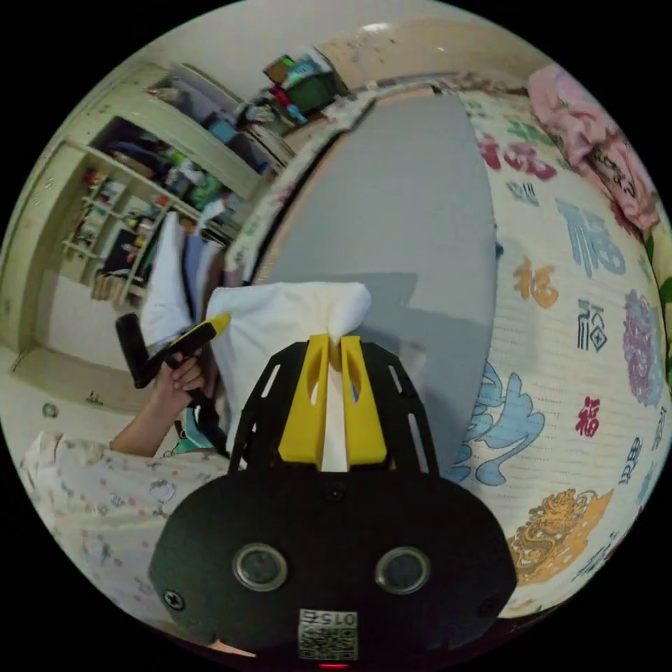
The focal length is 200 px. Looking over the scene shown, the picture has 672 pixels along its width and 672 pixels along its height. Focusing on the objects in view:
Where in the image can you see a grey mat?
(413, 210)

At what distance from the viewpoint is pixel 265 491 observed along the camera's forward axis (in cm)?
4.4

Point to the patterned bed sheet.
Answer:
(582,335)

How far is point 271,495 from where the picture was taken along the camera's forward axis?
4.3cm

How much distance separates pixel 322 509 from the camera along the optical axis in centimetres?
4.1

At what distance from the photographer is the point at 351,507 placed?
4.2 cm

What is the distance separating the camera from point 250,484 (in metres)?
0.04

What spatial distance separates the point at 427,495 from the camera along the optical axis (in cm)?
4.3

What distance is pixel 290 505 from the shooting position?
42 mm

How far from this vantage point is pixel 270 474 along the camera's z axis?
4.9 cm
